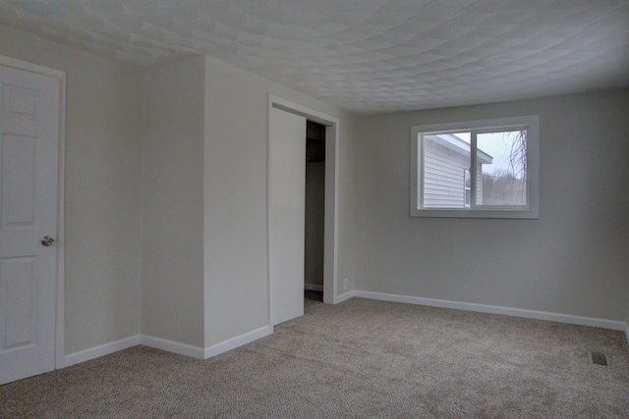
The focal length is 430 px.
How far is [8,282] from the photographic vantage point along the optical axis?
2.76m

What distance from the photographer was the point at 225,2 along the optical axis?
2.38 meters

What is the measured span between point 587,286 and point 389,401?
276 centimetres

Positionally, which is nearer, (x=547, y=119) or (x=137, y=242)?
(x=137, y=242)

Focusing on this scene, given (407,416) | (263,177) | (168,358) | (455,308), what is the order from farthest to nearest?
(455,308)
(263,177)
(168,358)
(407,416)

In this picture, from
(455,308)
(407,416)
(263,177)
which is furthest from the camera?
(455,308)

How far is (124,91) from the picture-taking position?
3443mm

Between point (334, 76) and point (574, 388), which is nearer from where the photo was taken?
point (574, 388)

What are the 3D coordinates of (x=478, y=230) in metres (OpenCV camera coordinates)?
(1.76, 0.22, 4.68)

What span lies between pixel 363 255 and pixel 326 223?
71cm

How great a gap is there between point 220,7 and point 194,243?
167 cm

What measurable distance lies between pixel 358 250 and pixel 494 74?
262cm

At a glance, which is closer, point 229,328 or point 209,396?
point 209,396

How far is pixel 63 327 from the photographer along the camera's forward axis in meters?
3.03

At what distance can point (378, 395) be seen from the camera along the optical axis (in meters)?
2.59

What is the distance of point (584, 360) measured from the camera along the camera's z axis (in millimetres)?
3225

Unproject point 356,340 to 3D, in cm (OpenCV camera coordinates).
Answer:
(35, 111, 365)

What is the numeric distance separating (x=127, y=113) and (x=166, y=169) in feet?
1.82

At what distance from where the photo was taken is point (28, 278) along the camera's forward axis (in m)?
2.86

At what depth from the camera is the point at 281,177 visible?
4.29m

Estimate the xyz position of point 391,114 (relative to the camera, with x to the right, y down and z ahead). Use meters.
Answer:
(0.92, -1.14, 5.17)

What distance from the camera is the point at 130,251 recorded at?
11.5ft

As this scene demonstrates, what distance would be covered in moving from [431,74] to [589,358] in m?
2.54
